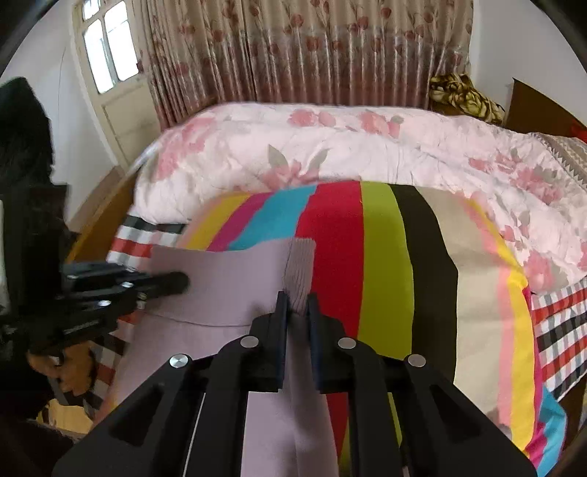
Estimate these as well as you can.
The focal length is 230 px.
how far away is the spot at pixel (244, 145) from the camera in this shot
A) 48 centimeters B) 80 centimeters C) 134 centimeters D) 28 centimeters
A
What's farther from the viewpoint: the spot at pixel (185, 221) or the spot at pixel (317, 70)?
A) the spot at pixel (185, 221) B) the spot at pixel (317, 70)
B
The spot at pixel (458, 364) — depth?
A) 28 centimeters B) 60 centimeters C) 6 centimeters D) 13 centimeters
D
